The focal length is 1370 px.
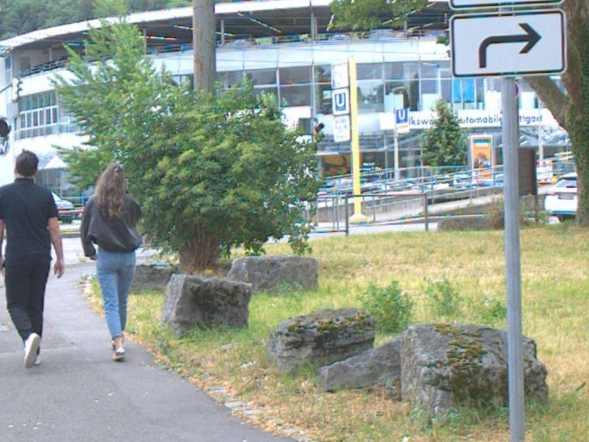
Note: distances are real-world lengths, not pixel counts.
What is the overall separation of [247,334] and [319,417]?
9.72 ft

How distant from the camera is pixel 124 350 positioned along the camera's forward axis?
11402 mm

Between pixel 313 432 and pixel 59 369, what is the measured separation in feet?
11.2

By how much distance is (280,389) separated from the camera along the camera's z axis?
32.3ft

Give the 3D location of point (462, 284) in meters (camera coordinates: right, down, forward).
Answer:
(1.95, 0.71, 16.30)

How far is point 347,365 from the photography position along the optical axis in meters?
9.57

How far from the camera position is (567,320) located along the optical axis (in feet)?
42.7

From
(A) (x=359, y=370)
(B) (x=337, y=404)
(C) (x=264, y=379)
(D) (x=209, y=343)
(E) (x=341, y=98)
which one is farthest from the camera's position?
(E) (x=341, y=98)

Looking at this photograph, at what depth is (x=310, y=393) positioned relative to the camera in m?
9.55

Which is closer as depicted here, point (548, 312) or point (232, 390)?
point (232, 390)

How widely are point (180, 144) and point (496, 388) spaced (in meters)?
11.9

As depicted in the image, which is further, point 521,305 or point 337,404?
point 521,305

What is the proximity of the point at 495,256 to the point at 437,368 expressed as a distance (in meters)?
13.8

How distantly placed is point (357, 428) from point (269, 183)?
11.9 metres

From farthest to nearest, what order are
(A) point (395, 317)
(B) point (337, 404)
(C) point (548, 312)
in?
(C) point (548, 312), (A) point (395, 317), (B) point (337, 404)

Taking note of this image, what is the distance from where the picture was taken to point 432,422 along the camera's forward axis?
7.78 m

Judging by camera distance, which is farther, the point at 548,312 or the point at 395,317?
the point at 548,312

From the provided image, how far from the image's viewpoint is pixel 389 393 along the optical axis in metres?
9.30

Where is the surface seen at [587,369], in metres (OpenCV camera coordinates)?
(2.05, 1.00, 9.94)

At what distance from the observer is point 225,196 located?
19.1 meters

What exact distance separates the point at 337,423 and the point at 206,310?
3844mm

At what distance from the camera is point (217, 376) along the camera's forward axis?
10.6 m

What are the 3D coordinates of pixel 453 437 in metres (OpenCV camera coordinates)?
(0.87, 1.14, 7.68)
